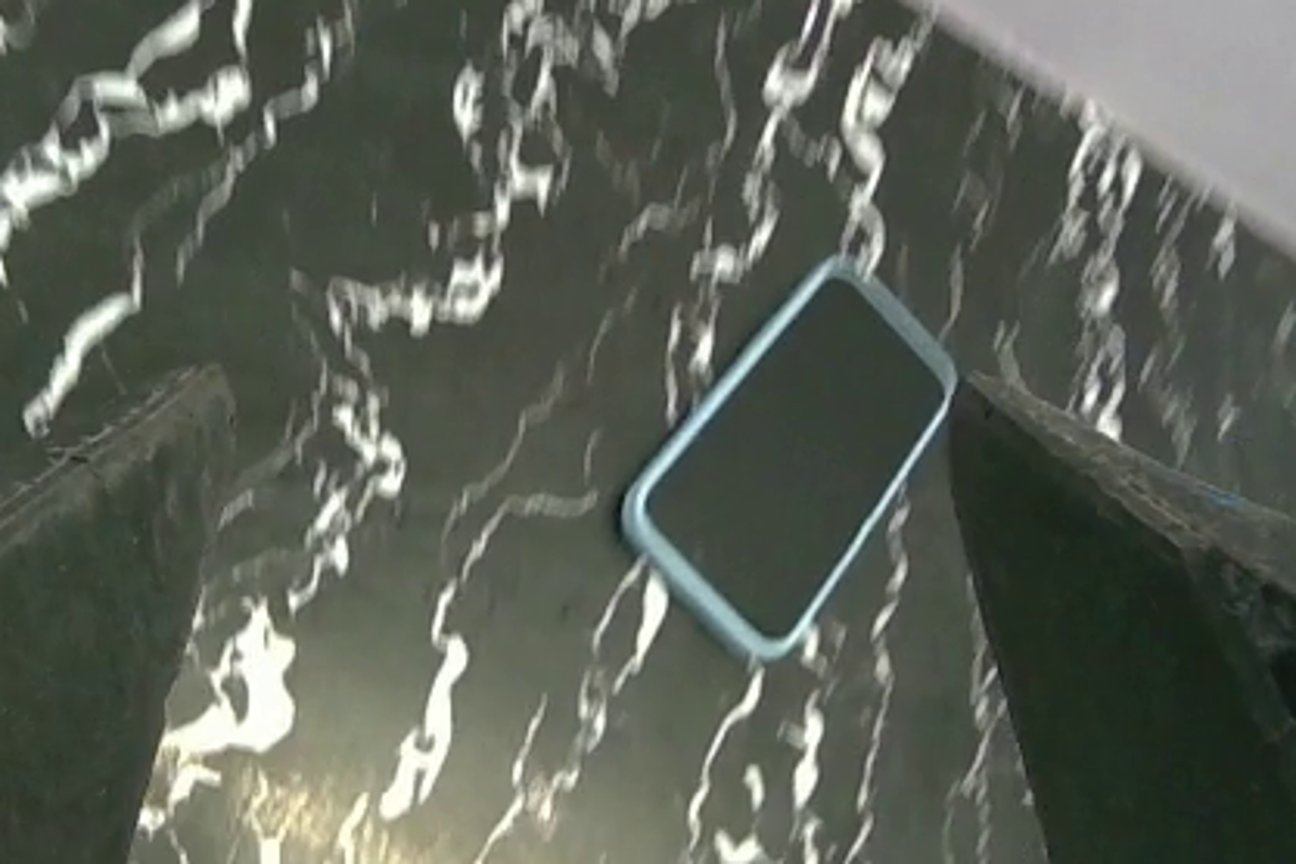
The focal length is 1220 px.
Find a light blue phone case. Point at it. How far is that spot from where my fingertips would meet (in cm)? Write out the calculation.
Where the fingertips would meet: at (586, 404), depth ≈ 14.9 cm
Light blue phone case: at (766, 648), depth ≈ 41.1 cm
Forward = object depth - fingertip depth = 41.1 - 14.9 = 26.2 cm
Right of the fingertips ≈ 5.7 cm
Down from the fingertips ≈ 11.5 cm
Total distance = √(forward² + right² + down²) = √(26.2² + 5.7² + 11.5²) = 29.2 cm
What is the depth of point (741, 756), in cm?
39.5
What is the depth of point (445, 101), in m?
0.453
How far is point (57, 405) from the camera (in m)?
0.351
